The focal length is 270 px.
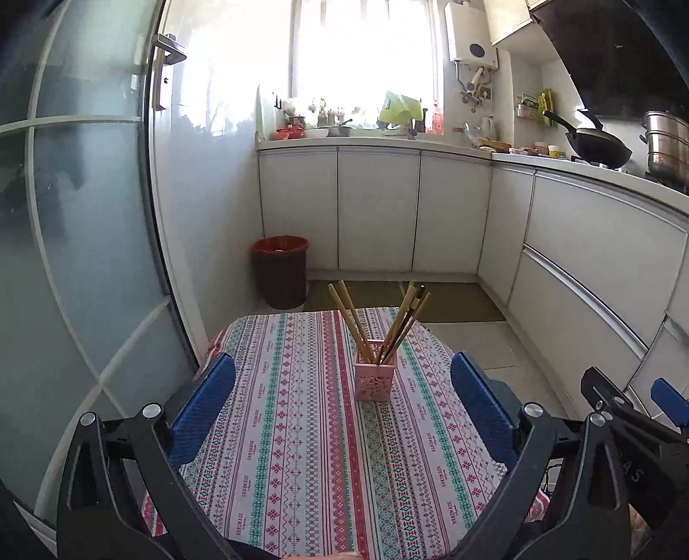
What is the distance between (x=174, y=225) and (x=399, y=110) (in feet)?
4.476

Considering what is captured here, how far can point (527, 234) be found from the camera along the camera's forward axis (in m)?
0.909

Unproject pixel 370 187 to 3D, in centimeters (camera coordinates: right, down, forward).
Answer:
(12.5, -46.1, 124.4)

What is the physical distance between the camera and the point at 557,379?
0.674m

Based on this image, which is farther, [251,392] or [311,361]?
[311,361]

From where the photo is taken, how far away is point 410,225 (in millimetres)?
1325

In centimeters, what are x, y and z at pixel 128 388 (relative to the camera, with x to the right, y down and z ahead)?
(-37.5, 18.6, 32.0)

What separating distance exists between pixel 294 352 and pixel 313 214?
2.867 feet

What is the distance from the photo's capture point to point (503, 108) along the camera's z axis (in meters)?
1.267

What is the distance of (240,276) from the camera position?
3.538 ft

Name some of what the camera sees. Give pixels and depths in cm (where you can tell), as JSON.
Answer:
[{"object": "patterned cloth", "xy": [301, 430], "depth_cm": 41.6}, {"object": "red-lined bin", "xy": [280, 271], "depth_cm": 115.5}, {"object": "pink perforated holder", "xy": [373, 382], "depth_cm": 45.5}, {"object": "glass door", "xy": [86, 259]}]

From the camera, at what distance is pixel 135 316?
14.53 inches

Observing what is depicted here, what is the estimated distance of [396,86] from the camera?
4.852 ft

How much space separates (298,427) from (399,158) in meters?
1.189

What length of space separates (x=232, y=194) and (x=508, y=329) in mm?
1353

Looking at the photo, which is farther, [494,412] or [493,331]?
[493,331]

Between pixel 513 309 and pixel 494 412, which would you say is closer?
pixel 494 412

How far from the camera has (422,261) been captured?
1.419 m
